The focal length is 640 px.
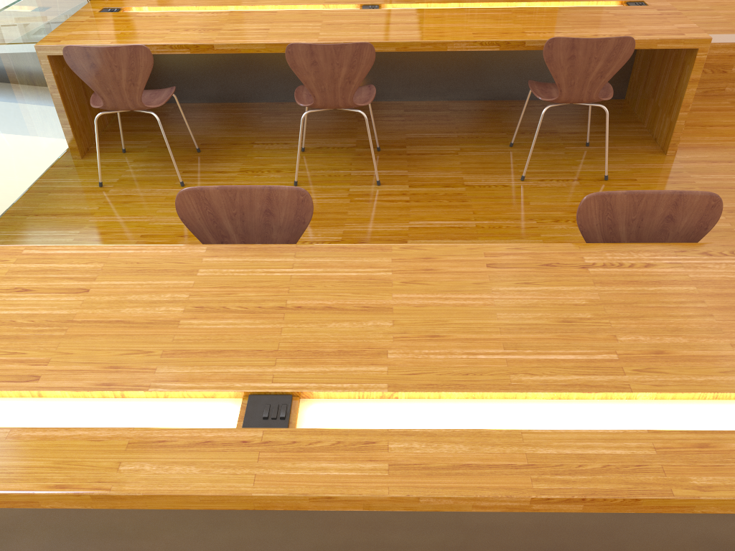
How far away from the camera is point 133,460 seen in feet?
3.87

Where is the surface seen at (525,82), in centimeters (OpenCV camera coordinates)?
(95, -116, 383)

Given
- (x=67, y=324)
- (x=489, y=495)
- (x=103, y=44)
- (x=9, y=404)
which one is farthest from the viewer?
(x=103, y=44)

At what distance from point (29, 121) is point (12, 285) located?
1.89m

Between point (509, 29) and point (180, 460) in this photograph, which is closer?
point (180, 460)

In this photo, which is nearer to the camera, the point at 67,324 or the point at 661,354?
the point at 661,354

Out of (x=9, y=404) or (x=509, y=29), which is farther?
(x=509, y=29)

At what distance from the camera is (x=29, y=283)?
5.25 ft

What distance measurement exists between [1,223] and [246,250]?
1837mm

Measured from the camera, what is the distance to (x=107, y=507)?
3.78 feet

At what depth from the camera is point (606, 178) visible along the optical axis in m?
3.12

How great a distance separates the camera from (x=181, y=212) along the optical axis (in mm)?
1808

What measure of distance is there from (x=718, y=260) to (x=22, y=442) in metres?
1.65

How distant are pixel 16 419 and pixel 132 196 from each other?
1.97 metres

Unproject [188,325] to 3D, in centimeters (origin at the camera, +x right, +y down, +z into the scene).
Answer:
(-41, 11, 147)

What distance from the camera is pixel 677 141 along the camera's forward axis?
3270 mm

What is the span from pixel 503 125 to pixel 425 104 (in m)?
0.52

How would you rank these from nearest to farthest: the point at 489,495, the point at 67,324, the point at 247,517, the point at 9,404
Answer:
the point at 489,495
the point at 247,517
the point at 9,404
the point at 67,324

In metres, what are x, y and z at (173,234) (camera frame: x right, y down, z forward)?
(-0.86, -0.18, 2.83)

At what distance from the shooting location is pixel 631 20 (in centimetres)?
316

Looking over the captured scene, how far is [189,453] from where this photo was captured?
3.91ft

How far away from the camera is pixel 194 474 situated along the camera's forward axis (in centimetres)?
115

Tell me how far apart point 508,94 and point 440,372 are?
2.95m
